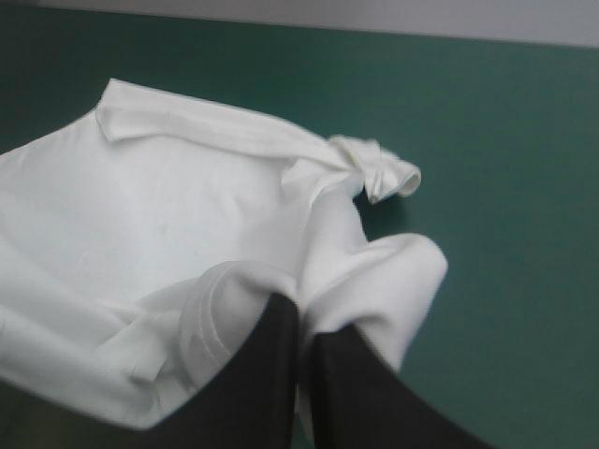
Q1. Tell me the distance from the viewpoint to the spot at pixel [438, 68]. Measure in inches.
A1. approx. 22.8 in

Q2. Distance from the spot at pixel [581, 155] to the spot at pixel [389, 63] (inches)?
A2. approx. 9.6 in

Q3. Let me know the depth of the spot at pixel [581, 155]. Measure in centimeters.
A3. approx. 50.4 cm

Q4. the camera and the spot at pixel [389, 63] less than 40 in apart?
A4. yes

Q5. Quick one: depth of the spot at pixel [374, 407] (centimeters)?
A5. approx. 7.0 cm

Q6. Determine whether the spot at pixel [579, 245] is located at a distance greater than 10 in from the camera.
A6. yes

